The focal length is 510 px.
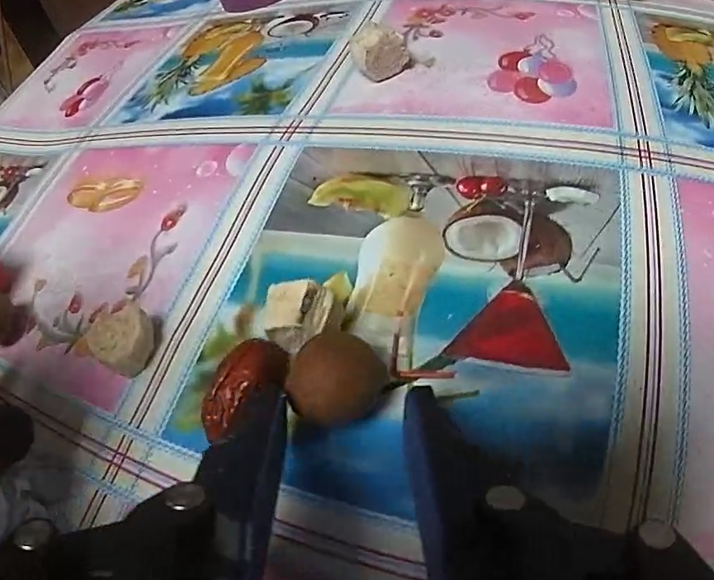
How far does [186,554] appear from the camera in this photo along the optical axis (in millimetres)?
66

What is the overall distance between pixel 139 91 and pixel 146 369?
20.5cm

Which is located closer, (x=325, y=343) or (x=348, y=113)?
(x=325, y=343)

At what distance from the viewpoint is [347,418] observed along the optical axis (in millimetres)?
126

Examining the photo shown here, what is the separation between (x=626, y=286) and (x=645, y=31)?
0.173 m

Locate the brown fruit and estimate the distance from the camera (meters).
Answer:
(337,376), 0.123 meters

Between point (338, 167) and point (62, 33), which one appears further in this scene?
point (62, 33)

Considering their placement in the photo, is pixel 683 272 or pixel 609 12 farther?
pixel 609 12

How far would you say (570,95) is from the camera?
0.625 ft

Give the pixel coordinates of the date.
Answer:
(238,390)

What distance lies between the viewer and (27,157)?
0.272m

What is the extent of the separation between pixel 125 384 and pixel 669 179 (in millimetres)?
201

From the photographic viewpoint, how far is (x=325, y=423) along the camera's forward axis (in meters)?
0.127

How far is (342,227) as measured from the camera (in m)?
0.173

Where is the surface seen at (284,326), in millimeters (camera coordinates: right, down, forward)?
(-21, 10, 143)

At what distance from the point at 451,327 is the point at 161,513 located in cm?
9.5

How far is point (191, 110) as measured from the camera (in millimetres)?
245

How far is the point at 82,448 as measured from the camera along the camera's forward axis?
0.143 m

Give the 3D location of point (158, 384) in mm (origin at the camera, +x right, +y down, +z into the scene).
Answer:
(-63, 31, 152)
